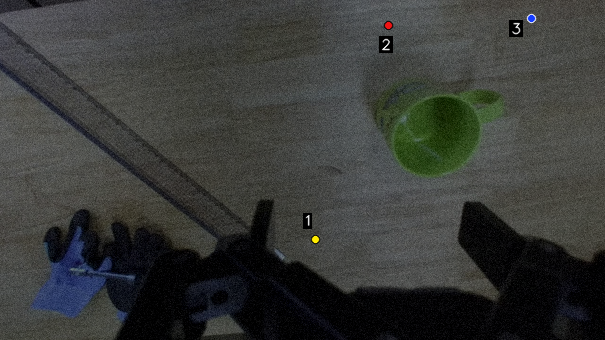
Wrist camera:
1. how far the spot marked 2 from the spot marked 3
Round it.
Close to 15 cm.
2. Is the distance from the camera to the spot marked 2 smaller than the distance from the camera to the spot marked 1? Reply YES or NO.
YES
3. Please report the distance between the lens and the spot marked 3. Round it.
Maybe 37 cm.
